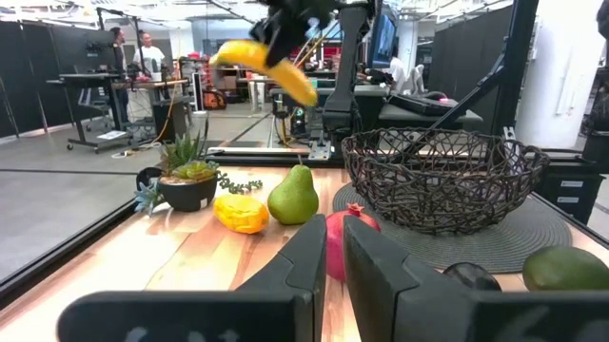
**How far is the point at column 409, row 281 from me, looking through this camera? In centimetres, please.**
6.1 cm

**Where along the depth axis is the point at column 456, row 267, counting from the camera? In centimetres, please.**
32.4 cm

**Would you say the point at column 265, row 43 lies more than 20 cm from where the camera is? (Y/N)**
Y

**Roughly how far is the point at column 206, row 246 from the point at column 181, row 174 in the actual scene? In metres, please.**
0.142 m

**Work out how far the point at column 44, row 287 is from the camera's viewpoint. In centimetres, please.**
38.3 cm

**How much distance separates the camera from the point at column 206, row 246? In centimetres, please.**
46.3 cm

